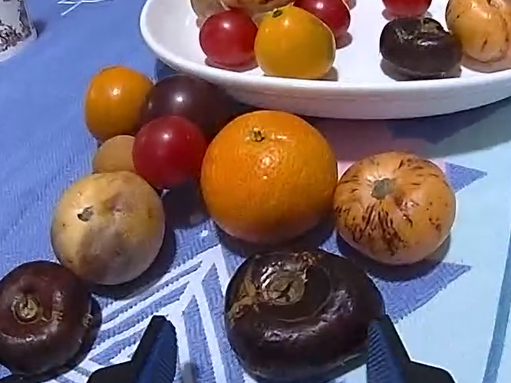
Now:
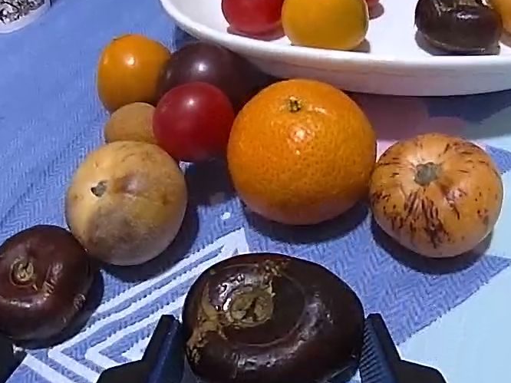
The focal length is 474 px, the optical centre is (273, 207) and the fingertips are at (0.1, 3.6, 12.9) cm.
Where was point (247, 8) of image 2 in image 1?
[223, 41]
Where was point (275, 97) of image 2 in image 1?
[241, 129]
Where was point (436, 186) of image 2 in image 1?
[391, 199]
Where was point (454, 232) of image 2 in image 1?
[408, 239]
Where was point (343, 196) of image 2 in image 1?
[309, 212]
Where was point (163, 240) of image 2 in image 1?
[148, 257]
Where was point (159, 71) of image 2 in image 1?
[142, 101]
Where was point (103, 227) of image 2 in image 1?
[96, 243]
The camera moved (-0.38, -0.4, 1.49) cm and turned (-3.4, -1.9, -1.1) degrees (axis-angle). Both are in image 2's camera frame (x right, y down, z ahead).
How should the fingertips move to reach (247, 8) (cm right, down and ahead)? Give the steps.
Match in image 1: (223, 41)
Lens distortion: too large to triangulate
Estimated depth ≈ 21.1 cm
Right of the camera ≈ -1.2 cm
Down from the camera ≈ -9.5 cm
From the fingertips = (right, down, depth) - fingertips = (-1.2, -9.5, 21.1) - (0.1, 3.6, 12.9) = (-1.3, -13.1, 8.2) cm
Between the fingers? no
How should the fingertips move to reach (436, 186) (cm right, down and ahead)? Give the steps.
Match in image 1: (391, 199)
Lens distortion: too large to triangulate
Estimated depth ≈ 12.8 cm
Right of the camera ≈ 4.6 cm
Down from the camera ≈ -0.6 cm
From the fingertips = (right, down, depth) - fingertips = (4.6, -0.6, 12.8) - (0.1, 3.6, 12.9) = (4.5, -4.2, -0.1) cm
Between the fingers? no
